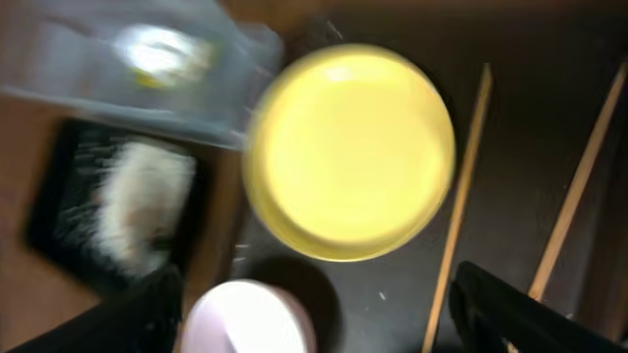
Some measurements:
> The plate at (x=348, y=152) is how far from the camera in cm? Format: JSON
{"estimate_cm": 28.9}
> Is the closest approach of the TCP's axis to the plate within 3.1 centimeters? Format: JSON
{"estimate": false}
